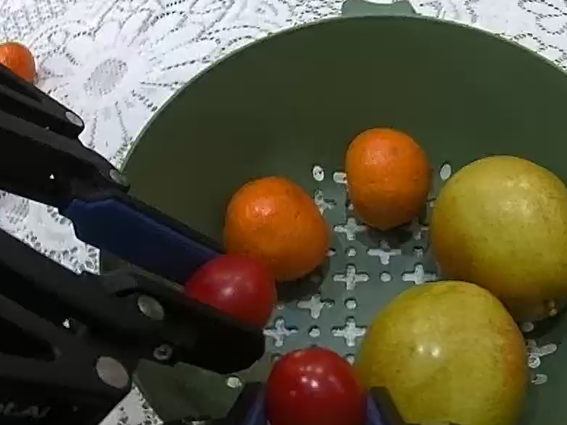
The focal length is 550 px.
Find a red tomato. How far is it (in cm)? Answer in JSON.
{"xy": [315, 402], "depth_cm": 13.7}
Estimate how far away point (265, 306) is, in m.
0.16
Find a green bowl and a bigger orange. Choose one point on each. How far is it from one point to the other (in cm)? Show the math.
Green bowl: pixel (279, 107), depth ≈ 23.7 cm
Bigger orange: pixel (274, 225), depth ≈ 21.9 cm
Offset in the image plane ≈ 5.5 cm
Depth offset = 23.7 − 21.9 = 1.8 cm
Total distance = √(offset in the image plane² + depth offset²) = √(5.5² + 1.8²) = 5.8 cm
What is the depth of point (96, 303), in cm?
10.4
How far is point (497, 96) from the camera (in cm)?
21.7
